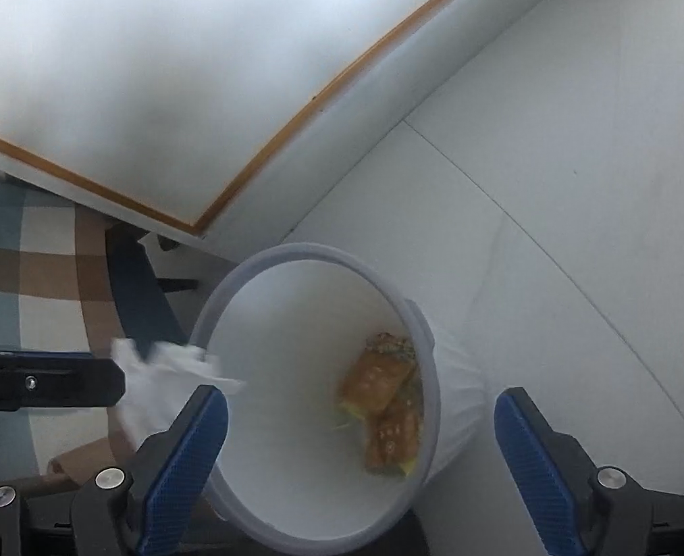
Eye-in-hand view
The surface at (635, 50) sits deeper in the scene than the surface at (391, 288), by 14.9cm.
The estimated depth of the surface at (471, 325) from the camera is 40.0cm.
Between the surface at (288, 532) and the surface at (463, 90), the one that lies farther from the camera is the surface at (463, 90).
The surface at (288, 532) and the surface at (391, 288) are 17.5cm apart.
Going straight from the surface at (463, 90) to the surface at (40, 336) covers 52.5cm.
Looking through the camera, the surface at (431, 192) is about 46.0cm away.
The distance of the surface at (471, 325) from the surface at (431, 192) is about 15.9cm.
